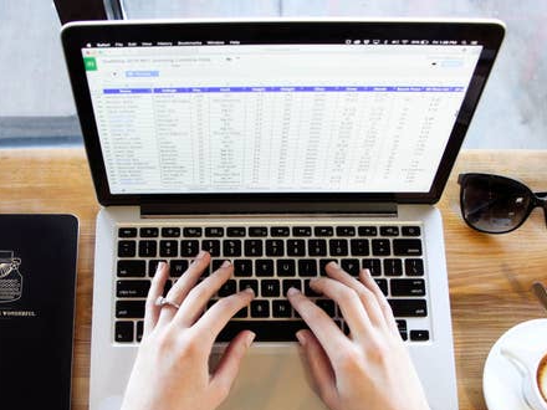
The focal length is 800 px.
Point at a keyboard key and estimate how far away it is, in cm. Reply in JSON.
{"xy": [264, 329], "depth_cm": 69.8}
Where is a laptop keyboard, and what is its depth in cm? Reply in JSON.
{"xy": [275, 271], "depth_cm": 71.2}
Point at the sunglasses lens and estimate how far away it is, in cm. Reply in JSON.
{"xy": [494, 203], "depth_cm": 74.4}
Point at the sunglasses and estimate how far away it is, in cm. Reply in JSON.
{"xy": [520, 203], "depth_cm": 74.5}
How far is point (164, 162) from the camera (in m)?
0.676
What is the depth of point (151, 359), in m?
0.658
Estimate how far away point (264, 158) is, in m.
0.674
